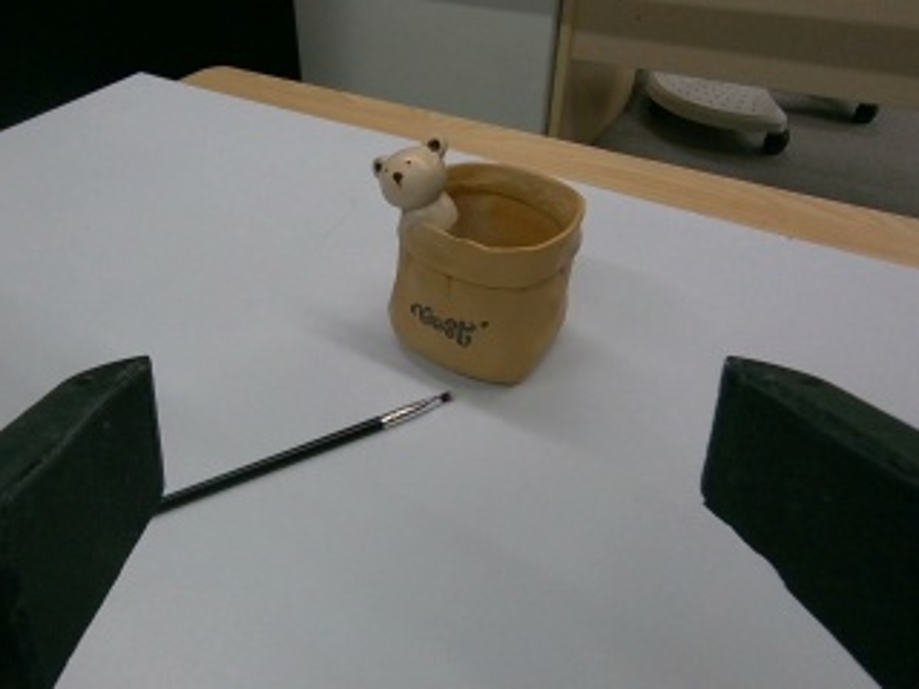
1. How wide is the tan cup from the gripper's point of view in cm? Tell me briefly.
Best guess: 7.2 cm.
